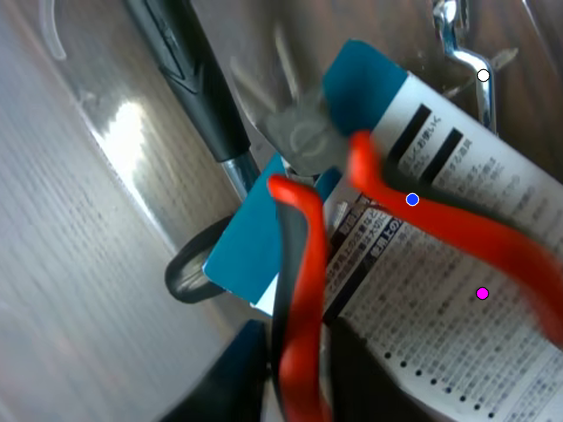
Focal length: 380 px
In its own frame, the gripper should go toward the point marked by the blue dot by 1.2 in to the right and 1.3 in up.
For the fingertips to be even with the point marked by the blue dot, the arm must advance 0.7 in.
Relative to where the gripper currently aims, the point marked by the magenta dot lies 2.2 in to the right and 0.2 in up.
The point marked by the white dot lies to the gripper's right.
